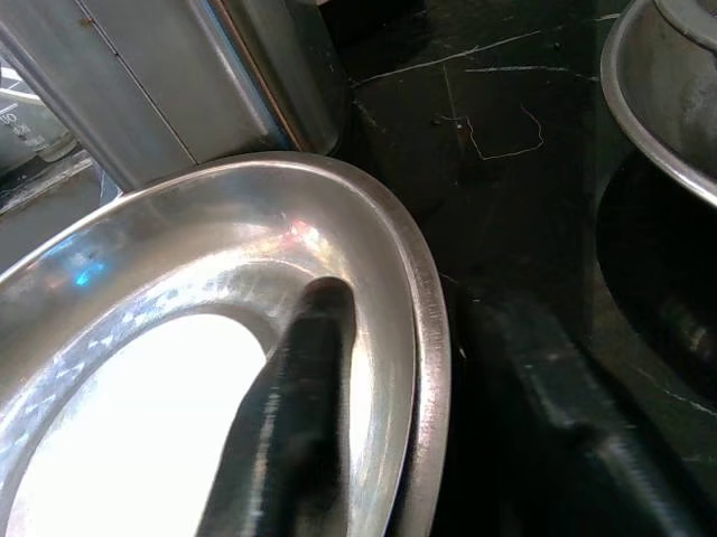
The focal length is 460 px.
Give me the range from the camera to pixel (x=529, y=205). approximately 14.9 centimeters
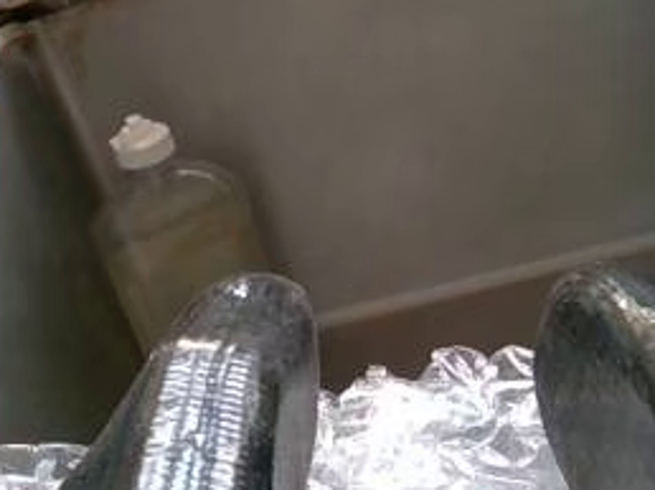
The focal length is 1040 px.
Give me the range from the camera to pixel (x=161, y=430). approximately 6.8 centimeters
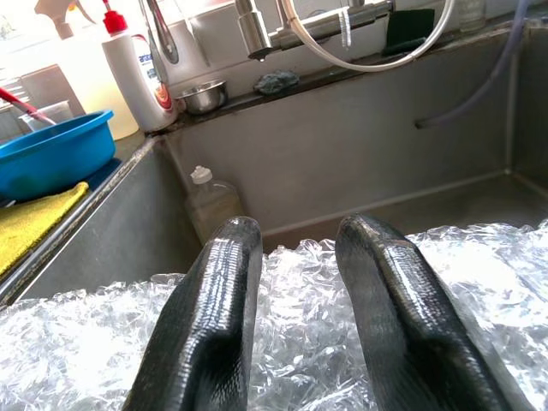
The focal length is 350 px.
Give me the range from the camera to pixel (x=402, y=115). approximately 51.5 centimeters
